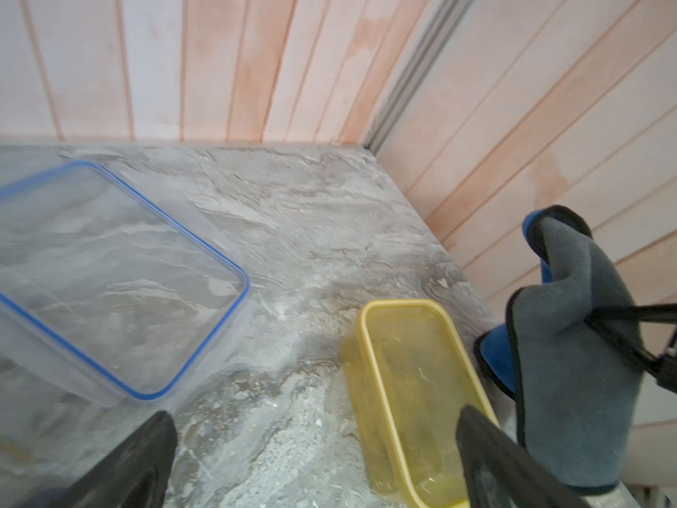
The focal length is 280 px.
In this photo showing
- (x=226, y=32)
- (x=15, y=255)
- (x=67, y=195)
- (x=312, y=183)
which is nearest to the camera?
(x=15, y=255)

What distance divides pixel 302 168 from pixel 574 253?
37.3 centimetres

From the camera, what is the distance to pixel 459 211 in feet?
1.892

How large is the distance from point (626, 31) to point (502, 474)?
548mm

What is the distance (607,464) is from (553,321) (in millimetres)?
121

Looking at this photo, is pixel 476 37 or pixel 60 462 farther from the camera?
pixel 476 37

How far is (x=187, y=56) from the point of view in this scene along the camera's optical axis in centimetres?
34.5

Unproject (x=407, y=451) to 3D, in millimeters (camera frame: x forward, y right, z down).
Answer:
(298, 70, 192)

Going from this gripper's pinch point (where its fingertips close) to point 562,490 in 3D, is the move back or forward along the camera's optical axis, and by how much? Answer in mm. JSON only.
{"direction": "back", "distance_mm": 28}

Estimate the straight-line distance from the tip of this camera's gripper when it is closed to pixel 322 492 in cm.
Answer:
20.2

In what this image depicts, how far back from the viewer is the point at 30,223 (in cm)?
24.3

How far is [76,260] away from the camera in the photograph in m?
0.245

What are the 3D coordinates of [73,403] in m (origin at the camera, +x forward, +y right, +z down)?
(0.194, -0.198, 0.104)

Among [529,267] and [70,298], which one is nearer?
[70,298]

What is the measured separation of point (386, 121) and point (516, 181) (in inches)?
10.63

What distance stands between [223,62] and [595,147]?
52.7 cm

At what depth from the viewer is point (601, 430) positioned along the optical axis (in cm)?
27.7

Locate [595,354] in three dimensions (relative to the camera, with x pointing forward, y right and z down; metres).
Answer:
(0.290, 0.244, 0.090)

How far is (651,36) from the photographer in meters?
0.381

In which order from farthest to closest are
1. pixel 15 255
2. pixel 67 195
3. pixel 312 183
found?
pixel 312 183, pixel 67 195, pixel 15 255

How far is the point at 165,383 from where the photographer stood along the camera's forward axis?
0.747 ft

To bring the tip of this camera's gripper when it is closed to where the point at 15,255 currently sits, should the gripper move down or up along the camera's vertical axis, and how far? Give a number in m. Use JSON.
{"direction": "up", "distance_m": 0.052}

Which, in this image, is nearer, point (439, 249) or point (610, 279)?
point (610, 279)

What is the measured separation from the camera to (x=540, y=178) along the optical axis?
0.481 m

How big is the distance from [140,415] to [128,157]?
28.2 cm

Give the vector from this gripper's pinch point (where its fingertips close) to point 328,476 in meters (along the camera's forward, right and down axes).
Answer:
(0.155, -0.002, 0.133)

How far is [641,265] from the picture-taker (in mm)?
429
